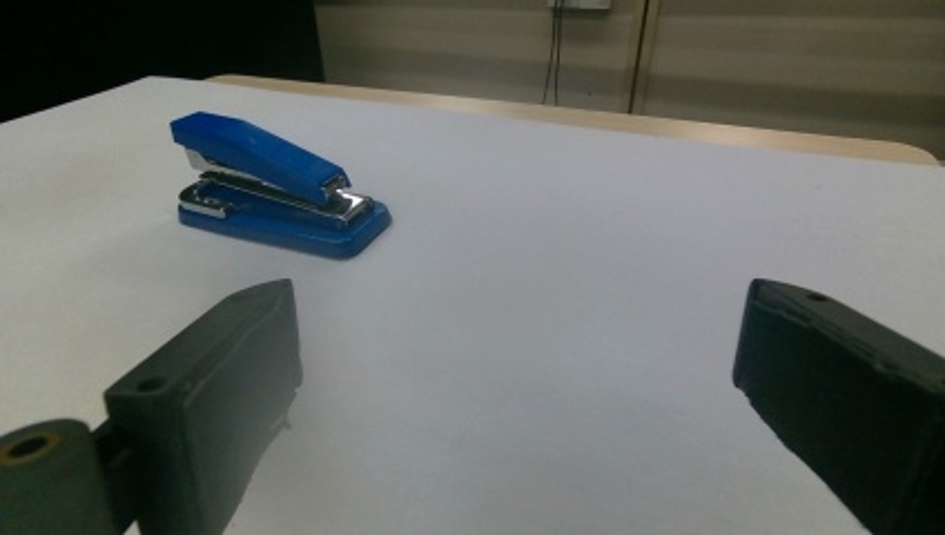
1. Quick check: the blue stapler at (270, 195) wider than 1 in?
yes
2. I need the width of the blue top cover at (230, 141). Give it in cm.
2.6 cm
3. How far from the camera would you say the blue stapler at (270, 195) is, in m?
0.276 m
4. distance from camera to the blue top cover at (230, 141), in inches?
10.5 in
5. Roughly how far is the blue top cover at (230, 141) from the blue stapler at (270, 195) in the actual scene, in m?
0.035 m
